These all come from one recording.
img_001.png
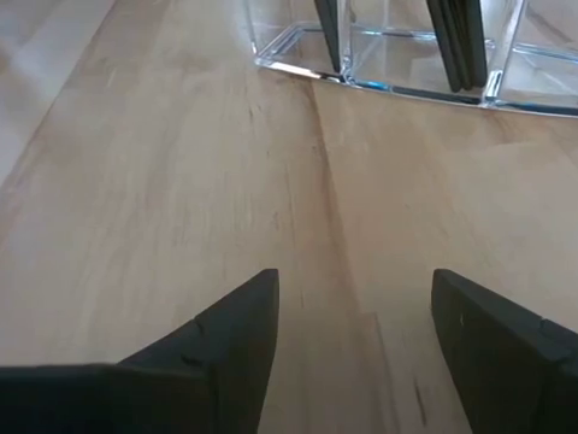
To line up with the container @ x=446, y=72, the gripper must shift right.
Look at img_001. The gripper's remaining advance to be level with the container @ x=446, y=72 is 10.2 centimetres.
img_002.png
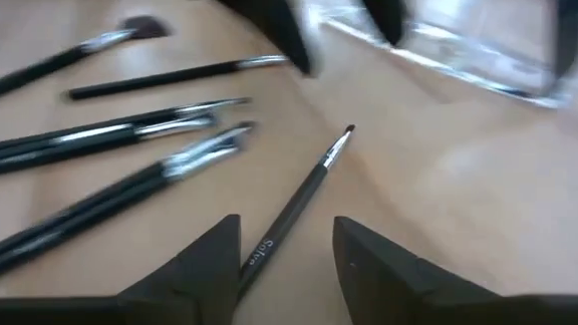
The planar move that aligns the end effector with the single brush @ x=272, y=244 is 0.6 centimetres left and 0.9 centimetres down.
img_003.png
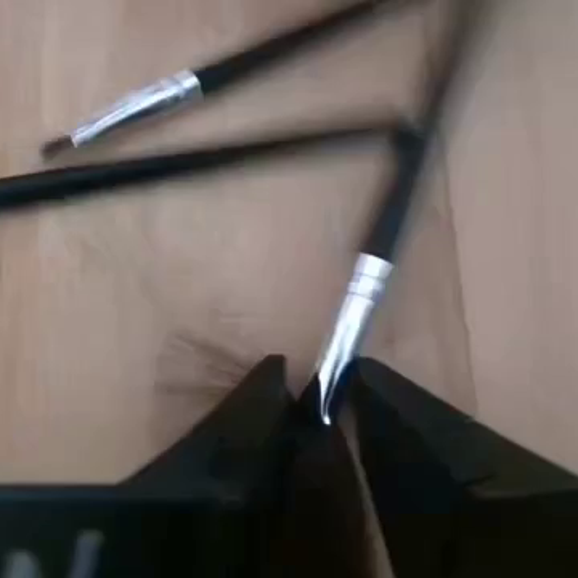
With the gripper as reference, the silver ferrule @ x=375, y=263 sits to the right.
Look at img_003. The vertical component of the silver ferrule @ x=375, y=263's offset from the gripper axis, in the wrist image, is 2.5 centimetres up.
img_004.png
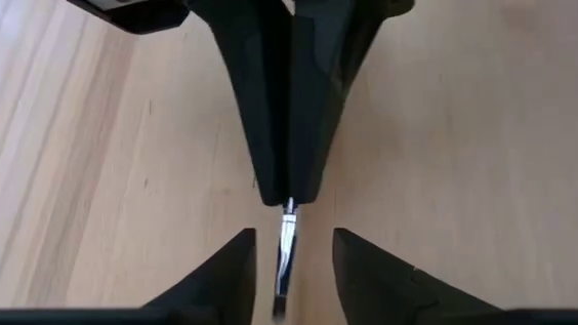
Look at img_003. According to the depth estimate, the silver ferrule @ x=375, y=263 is 10.4 centimetres from the camera.
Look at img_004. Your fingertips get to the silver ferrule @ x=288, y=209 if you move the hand 0.3 centimetres left, 1.4 centimetres up and 0.2 centimetres back.
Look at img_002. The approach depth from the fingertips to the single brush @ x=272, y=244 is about 0.5 centimetres.
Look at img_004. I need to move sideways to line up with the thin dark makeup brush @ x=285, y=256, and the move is 0.4 centimetres left.
